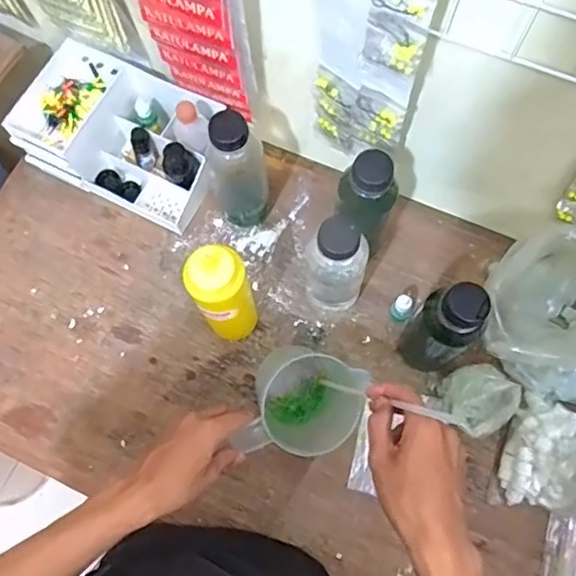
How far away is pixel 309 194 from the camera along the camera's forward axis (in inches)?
29.39

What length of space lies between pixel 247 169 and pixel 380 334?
25.2 cm

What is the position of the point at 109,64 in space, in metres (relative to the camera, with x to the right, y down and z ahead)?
(-0.224, -0.280, 0.713)

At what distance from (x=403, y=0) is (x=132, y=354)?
48.4 centimetres

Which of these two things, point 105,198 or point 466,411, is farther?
point 105,198

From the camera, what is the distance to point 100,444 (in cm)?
65.7

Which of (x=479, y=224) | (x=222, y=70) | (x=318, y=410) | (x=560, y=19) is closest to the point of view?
(x=560, y=19)

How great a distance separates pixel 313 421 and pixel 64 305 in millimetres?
344

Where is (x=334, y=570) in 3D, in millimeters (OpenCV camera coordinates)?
(50, 305, 616)

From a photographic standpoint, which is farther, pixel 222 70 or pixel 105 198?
pixel 105 198

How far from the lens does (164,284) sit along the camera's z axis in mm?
717

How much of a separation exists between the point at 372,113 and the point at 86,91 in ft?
1.192

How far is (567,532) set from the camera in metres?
0.618

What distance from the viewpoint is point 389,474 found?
0.427 meters

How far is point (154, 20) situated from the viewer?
0.558 m

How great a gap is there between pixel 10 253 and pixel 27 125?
0.164 m

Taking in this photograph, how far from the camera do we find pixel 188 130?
2.145 ft

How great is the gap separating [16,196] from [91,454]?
1.144 ft

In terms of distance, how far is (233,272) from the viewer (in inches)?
20.95

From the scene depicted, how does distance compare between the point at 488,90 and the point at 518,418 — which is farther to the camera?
the point at 518,418

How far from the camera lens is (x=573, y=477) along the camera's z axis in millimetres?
585

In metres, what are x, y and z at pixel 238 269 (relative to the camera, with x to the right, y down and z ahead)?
(-0.047, -0.018, 0.537)

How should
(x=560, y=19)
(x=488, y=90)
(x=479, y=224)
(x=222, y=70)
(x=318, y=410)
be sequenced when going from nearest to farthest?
1. (x=560, y=19)
2. (x=488, y=90)
3. (x=222, y=70)
4. (x=318, y=410)
5. (x=479, y=224)
